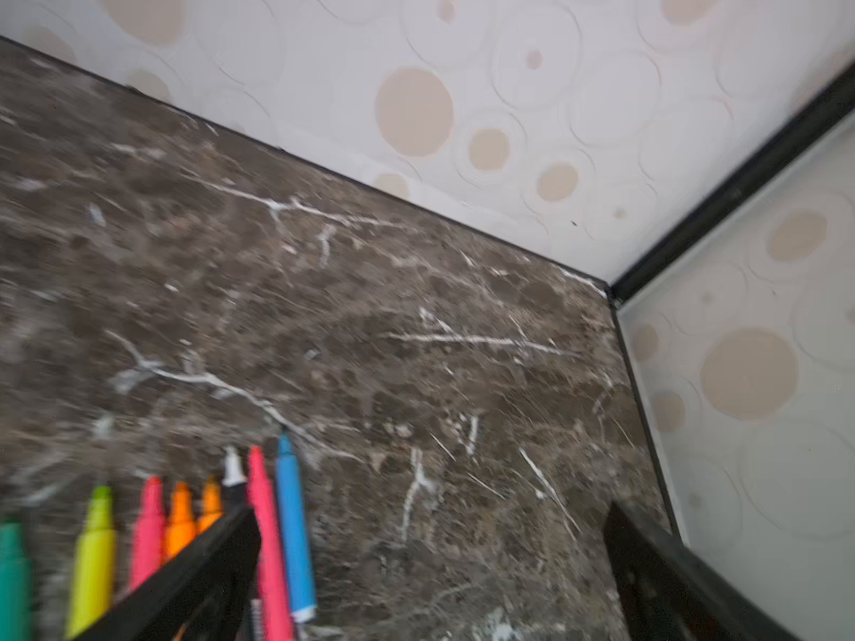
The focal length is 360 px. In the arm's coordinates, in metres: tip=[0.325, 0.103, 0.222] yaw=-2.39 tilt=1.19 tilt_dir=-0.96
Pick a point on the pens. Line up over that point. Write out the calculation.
Pens: pixel (180, 521)
Where the gripper would land: (328, 594)
Offset right in the image: about -0.101 m
Offset up in the image: about 0.031 m
Image right, in the arm's axes = (cos(yaw), sin(yaw)) = (cos(-2.39), sin(-2.39)) = (-0.731, -0.683)
Image up, in the arm's axes = (-sin(yaw), cos(yaw)) = (0.683, -0.731)
Move = offset right * image right + offset up * image up = -0.101 * (-0.731, -0.683) + 0.031 * (0.683, -0.731) = (0.095, 0.046) m
Target = tip + move = (0.325, 0.103) + (0.095, 0.046) = (0.420, 0.149) m
Distance to move = sqrt(0.095^2 + 0.046^2) = 0.106 m
Lined up before moving (within 0.02 m)? 0.106 >= 0.02, so no
